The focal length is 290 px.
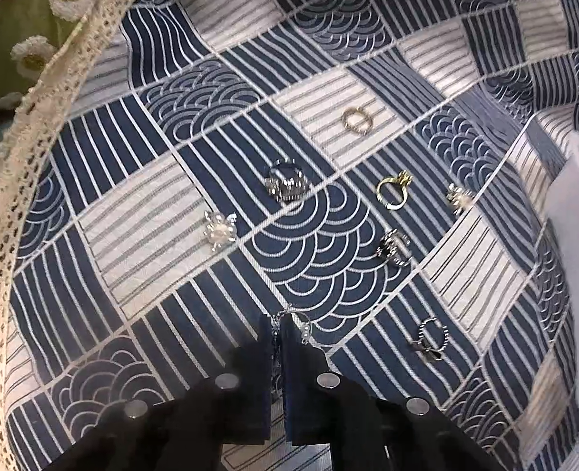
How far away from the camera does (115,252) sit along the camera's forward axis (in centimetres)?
14.2

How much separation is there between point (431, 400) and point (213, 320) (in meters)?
0.13

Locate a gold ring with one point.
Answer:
(393, 189)

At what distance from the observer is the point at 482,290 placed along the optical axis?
0.535 feet

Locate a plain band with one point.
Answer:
(358, 120)

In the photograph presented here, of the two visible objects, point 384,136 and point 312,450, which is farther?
point 384,136

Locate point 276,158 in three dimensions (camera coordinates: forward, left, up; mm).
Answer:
(175, 7, 47)

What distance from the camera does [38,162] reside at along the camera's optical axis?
0.443ft

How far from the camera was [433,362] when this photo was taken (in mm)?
144

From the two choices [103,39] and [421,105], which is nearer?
[103,39]

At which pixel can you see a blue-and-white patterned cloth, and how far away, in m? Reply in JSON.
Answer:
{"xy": [317, 239], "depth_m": 0.161}

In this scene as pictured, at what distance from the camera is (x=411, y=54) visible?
0.741 feet

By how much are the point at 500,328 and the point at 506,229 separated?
7.6 cm

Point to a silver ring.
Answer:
[299, 321]

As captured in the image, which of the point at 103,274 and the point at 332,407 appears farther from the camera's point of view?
the point at 103,274

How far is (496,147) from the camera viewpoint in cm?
21.0

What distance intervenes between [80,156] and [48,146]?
26 millimetres

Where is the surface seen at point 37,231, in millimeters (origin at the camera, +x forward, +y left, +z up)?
(138, 162, 5)

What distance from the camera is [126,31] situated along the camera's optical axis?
150 mm

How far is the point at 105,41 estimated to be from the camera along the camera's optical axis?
0.14m

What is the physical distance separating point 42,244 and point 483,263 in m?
0.29
